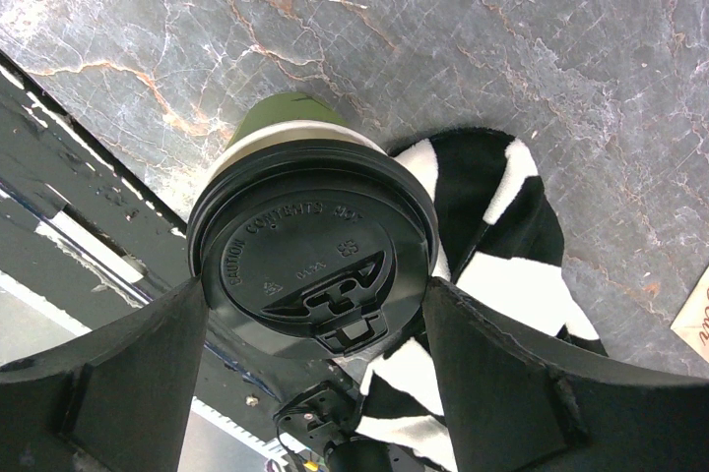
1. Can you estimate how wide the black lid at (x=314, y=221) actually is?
8.4 cm
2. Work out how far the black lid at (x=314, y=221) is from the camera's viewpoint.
13.4 cm
